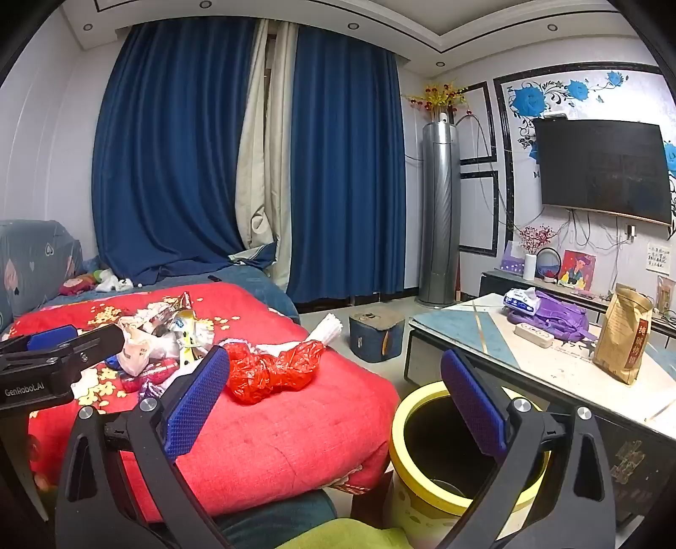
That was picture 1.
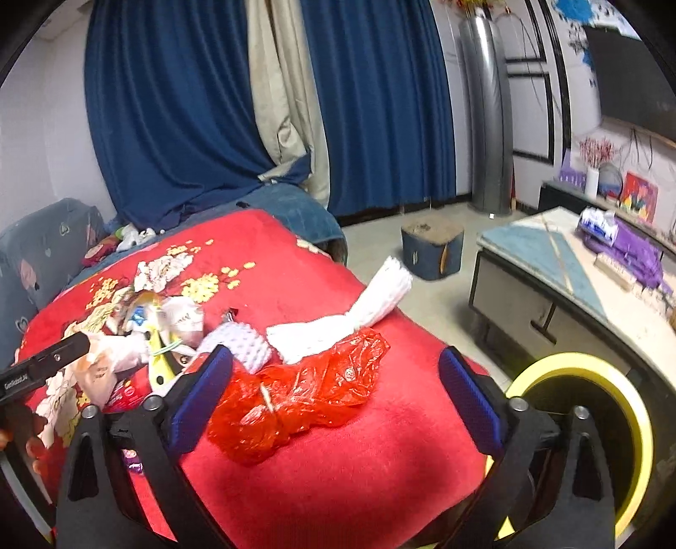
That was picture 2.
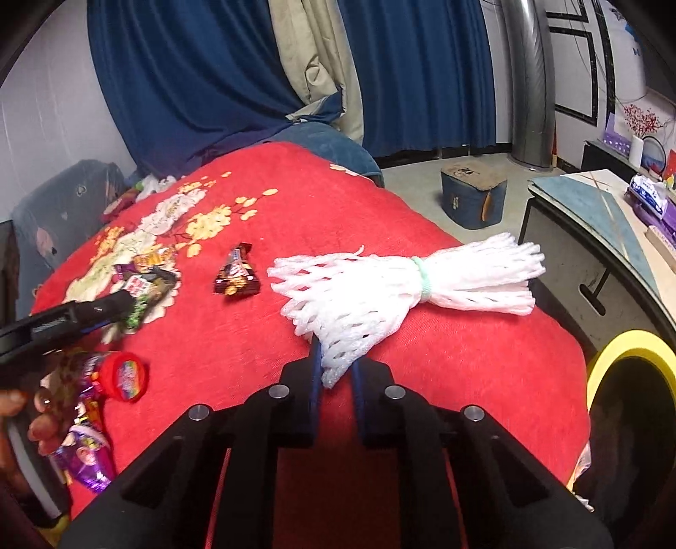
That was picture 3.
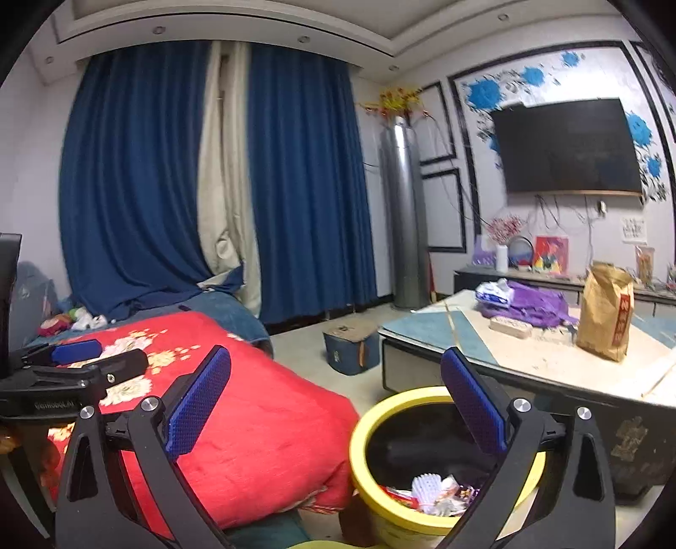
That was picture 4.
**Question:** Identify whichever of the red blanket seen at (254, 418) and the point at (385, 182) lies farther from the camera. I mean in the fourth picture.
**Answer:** the point at (385, 182)

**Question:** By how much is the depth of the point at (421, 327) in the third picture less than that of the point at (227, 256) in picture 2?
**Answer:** 0.3 m

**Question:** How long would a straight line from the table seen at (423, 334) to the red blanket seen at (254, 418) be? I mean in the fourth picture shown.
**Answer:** about 0.7 m

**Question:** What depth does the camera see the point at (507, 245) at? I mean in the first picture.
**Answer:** about 1.9 m

